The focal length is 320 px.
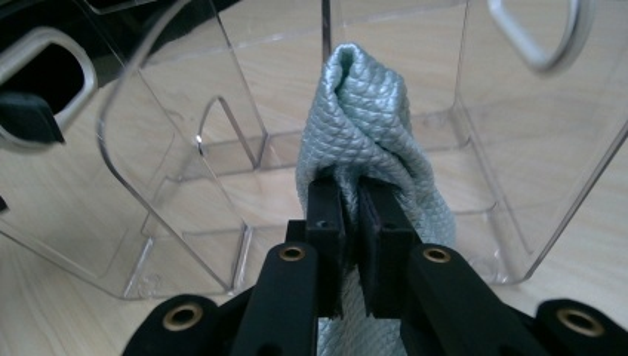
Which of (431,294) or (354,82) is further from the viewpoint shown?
(354,82)

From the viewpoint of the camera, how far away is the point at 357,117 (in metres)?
0.088

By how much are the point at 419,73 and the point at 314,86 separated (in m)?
0.102

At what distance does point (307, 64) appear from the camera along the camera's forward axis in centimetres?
36.1

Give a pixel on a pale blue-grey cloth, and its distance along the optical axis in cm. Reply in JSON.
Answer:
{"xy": [371, 125], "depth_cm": 8.7}

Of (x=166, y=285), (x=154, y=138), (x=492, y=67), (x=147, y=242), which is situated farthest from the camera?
(x=154, y=138)

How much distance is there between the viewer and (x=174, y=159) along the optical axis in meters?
0.298

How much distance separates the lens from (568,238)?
17.4 centimetres

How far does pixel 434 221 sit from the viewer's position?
0.106 meters

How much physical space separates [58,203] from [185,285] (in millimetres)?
178

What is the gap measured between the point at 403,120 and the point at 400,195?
0.072ft

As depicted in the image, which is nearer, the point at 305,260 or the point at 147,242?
the point at 305,260

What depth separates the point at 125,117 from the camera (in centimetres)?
37.1

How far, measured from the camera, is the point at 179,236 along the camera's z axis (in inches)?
9.20

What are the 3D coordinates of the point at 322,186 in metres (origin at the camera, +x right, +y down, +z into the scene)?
(0.002, 0.002, 0.091)

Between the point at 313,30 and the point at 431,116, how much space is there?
0.233m

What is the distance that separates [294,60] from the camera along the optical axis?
375 mm

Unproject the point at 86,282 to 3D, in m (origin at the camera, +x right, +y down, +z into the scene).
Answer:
(-0.160, 0.074, 0.225)
